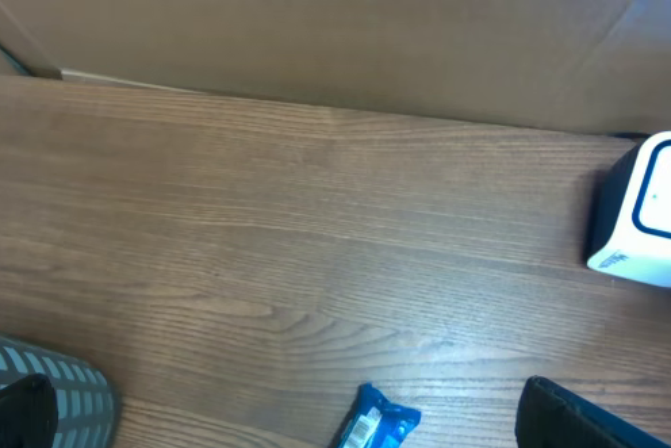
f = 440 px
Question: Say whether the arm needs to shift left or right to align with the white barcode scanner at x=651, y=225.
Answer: right

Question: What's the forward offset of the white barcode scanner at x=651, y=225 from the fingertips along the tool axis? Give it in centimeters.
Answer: 28.8 cm

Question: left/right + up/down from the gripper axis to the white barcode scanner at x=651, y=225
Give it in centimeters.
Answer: right by 33.1 cm and down by 8.3 cm

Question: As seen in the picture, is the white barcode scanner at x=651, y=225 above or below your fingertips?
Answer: above

